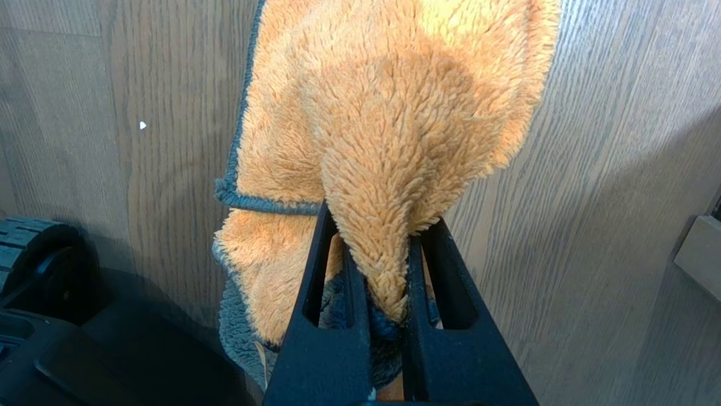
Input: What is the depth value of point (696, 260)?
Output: 44.0 centimeters.
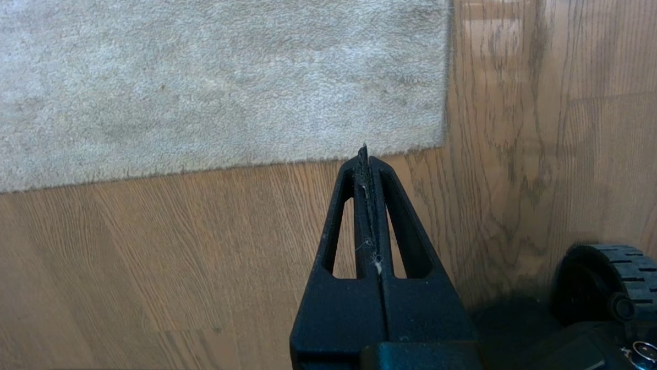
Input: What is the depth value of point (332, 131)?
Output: 43.5 centimeters.
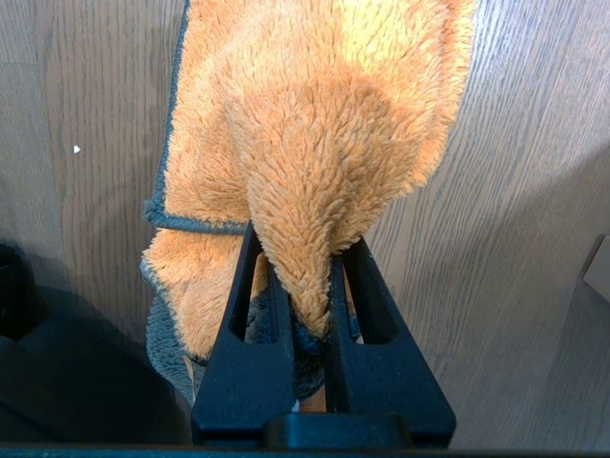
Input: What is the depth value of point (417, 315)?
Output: 52.2 centimeters.
